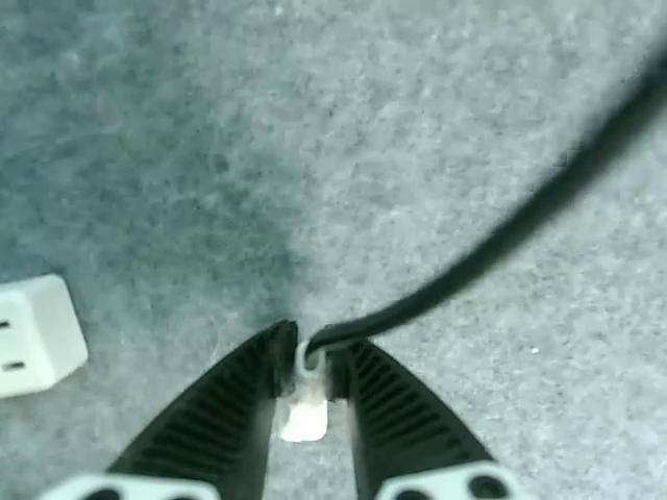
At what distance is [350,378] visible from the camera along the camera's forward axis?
0.356 feet

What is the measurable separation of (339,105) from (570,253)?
0.08 metres

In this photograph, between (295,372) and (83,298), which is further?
(83,298)

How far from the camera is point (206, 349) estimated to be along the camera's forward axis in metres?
0.14

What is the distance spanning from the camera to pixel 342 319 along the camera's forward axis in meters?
0.14

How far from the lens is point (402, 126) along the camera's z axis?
13.3 cm

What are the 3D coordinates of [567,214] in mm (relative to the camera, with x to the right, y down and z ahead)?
(66, -11, 139)

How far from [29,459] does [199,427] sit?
104 mm

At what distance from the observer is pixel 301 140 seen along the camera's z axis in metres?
0.13

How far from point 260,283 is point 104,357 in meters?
0.05

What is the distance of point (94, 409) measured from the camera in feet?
0.49

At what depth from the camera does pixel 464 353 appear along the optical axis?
0.15m

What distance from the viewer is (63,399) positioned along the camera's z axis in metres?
0.15

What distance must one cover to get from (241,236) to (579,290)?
0.10m

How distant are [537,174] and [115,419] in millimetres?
149

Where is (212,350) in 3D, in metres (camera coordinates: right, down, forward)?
(-0.040, 0.031, 0.145)

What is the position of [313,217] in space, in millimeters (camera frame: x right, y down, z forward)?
(-9, -10, 137)

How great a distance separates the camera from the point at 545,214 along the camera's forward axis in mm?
139

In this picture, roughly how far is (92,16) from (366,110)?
78 millimetres

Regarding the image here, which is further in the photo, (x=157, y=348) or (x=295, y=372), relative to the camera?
(x=157, y=348)

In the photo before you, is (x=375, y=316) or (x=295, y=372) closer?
(x=295, y=372)
